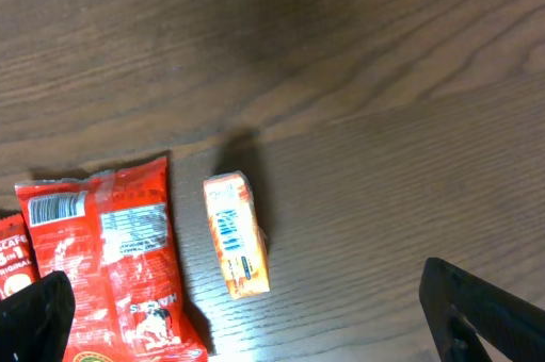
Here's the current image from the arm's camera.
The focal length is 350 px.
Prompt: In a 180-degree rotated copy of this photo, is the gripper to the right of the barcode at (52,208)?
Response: no

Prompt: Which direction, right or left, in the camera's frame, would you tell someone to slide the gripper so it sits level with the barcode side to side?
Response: left

